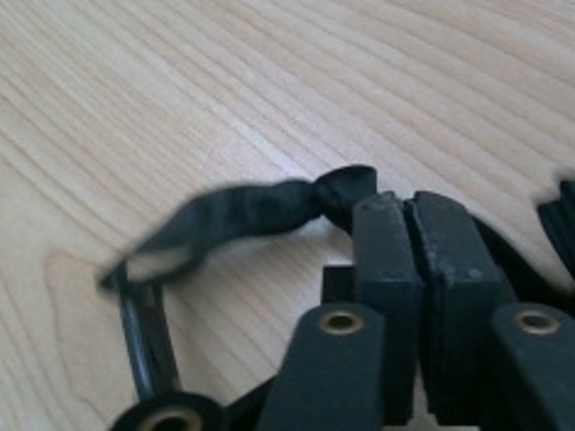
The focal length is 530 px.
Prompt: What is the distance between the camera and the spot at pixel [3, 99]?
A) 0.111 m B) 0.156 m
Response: B

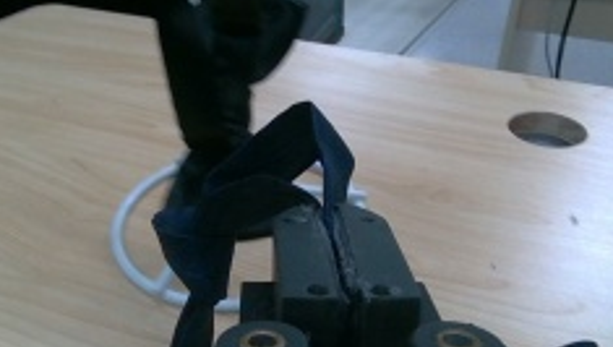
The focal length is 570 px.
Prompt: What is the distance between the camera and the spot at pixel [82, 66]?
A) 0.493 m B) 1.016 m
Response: A

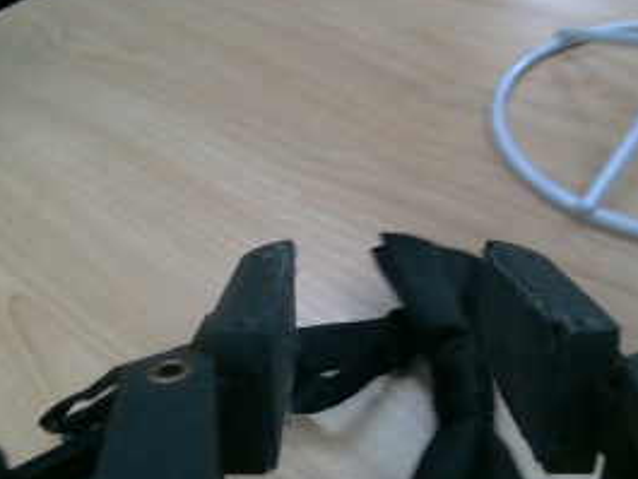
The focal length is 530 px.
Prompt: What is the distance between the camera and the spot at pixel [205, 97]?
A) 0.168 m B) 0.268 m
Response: B

